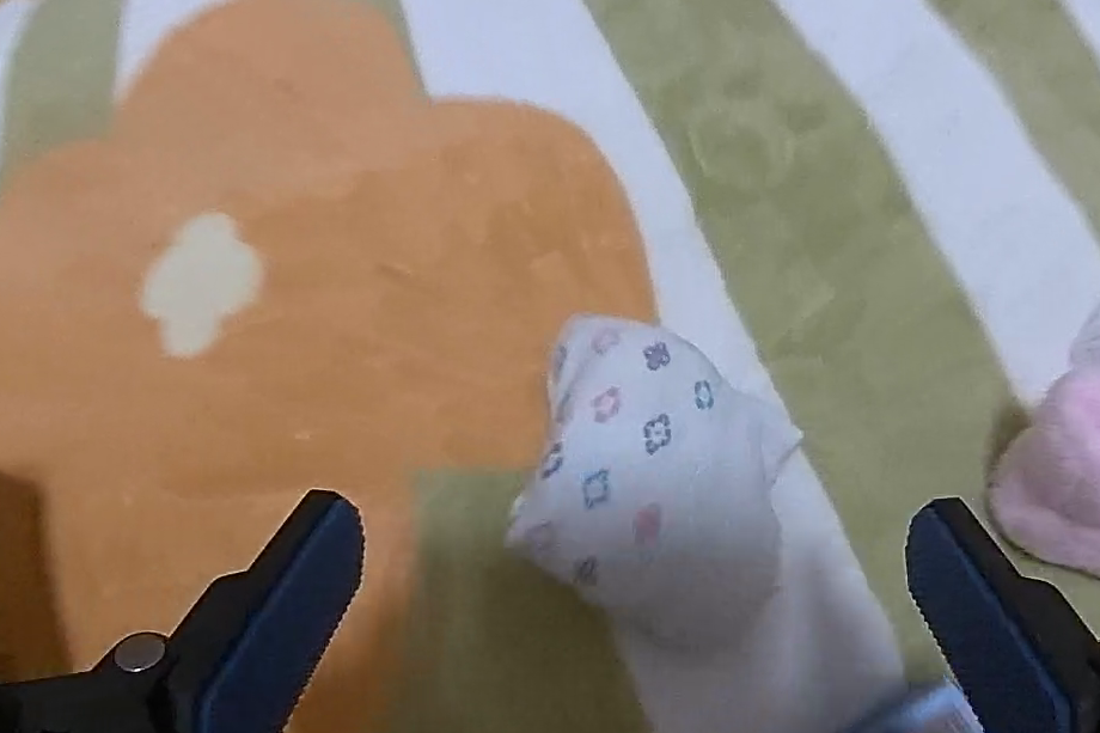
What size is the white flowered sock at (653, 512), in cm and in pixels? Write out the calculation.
Real size ≈ 6.5 cm
Edges: (625, 624), (695, 347)
Size in the image = √((695 − 625)² + (624 − 347)²) = 286 px
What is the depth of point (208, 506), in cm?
16.7
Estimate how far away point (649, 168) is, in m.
0.227
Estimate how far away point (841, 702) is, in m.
0.158
